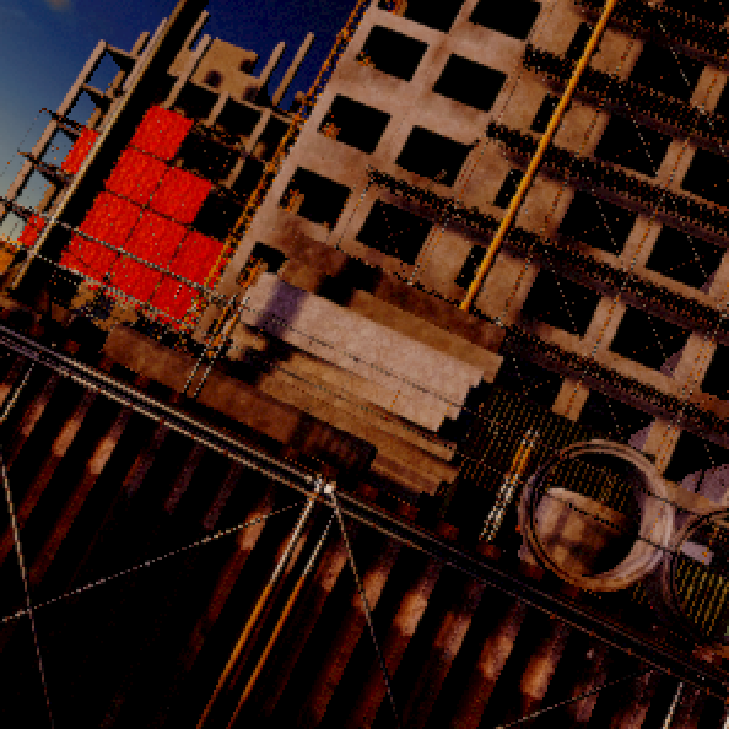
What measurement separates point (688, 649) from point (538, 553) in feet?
6.03

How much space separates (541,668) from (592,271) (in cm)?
2689

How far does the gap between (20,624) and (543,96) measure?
1286 inches

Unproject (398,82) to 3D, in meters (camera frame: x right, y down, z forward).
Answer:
(1.68, -13.13, 36.43)

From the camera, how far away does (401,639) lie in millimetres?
8426

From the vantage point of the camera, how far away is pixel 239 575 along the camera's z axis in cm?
880

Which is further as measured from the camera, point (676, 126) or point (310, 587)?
point (676, 126)

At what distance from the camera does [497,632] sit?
8.40m

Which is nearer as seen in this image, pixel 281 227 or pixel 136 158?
pixel 281 227

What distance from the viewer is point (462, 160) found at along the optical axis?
1501 inches

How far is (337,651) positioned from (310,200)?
1344 inches

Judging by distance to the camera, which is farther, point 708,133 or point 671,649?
point 708,133

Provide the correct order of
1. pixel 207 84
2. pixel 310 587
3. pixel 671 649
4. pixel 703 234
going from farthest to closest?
pixel 207 84, pixel 703 234, pixel 310 587, pixel 671 649

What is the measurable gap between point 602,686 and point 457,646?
1535 millimetres

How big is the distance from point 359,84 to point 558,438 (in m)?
19.6

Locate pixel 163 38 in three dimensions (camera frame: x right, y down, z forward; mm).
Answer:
(-2813, -4611, 11261)

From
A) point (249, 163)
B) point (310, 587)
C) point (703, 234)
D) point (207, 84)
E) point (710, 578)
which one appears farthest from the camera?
point (207, 84)

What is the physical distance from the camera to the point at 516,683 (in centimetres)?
832

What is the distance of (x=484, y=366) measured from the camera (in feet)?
43.0

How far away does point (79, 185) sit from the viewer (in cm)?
1092

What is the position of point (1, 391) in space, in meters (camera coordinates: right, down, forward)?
(-4.29, 0.32, 9.62)

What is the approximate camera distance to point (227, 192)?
204ft

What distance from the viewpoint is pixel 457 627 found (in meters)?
8.37
